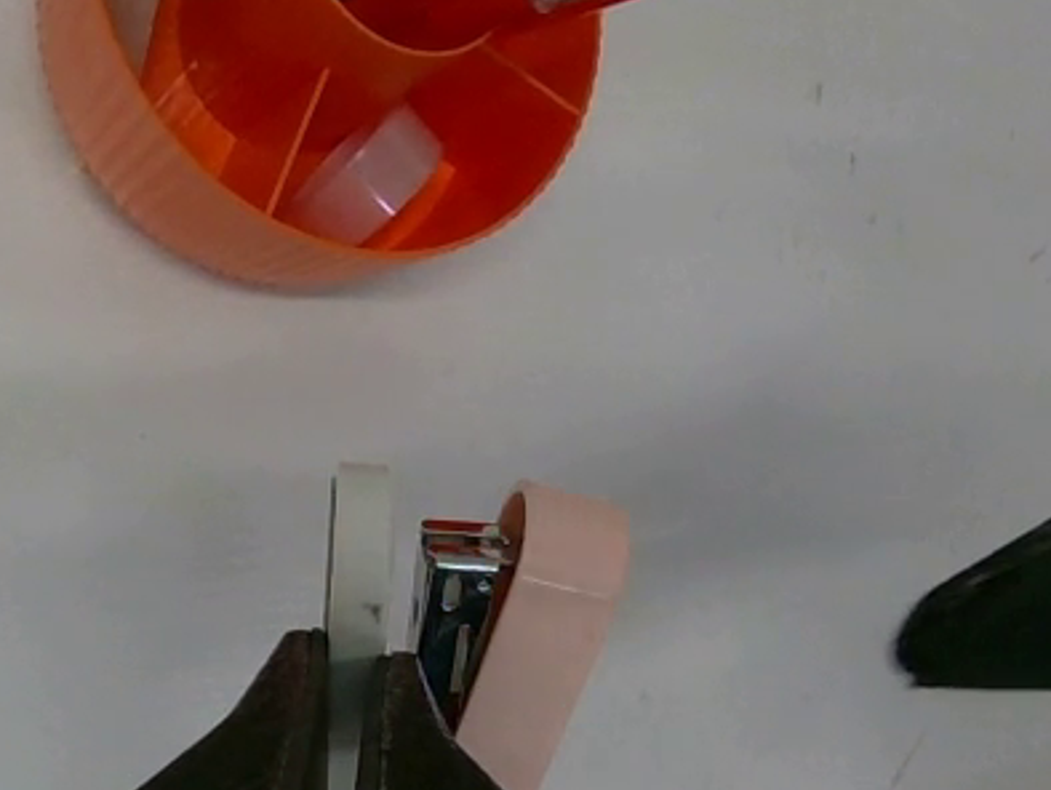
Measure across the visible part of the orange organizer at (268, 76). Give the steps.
Real span ≈ 15.3 cm
Edge pixels: (52, 92), (590, 92)
Span in the image = 590 - 52 = 538 px
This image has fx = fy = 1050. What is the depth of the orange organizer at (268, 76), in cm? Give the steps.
Depth = focal length × real span / span in the image = 1050 × 15.3 / 538 = 29.9 cm
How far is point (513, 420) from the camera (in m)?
0.41
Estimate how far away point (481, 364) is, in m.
0.40
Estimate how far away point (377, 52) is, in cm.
24.9
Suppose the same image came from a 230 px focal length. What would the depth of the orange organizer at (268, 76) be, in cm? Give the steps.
Depth = focal length × real span / span in the image = 230 × 15.3 / 538 = 6.5 cm
